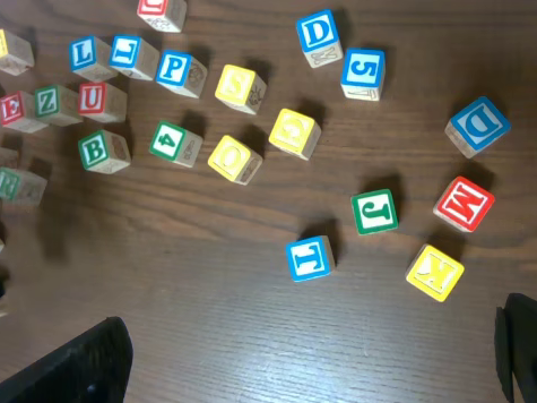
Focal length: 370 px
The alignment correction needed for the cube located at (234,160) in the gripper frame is 5.8 cm to the left and 2.4 cm down.
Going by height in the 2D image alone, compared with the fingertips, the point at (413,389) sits lower.
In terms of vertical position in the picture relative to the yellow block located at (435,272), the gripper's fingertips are further down.
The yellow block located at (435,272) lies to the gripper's right.
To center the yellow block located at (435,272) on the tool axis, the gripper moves 9.4 cm to the right and 8.2 cm down.
